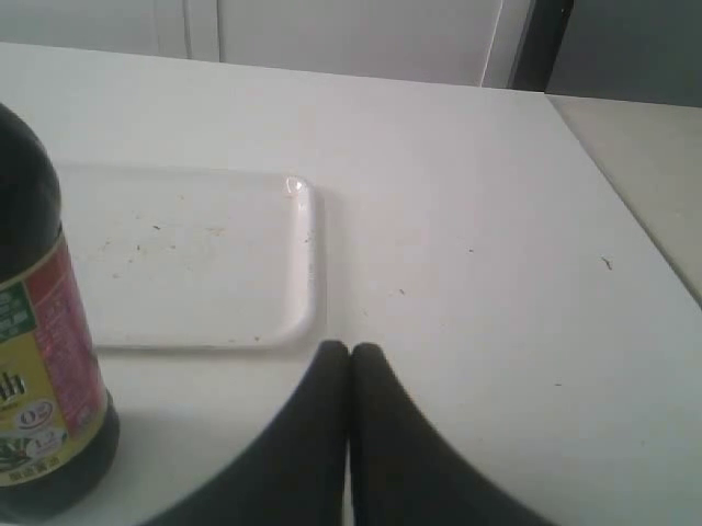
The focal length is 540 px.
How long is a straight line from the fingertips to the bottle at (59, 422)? It's 13.9 cm.
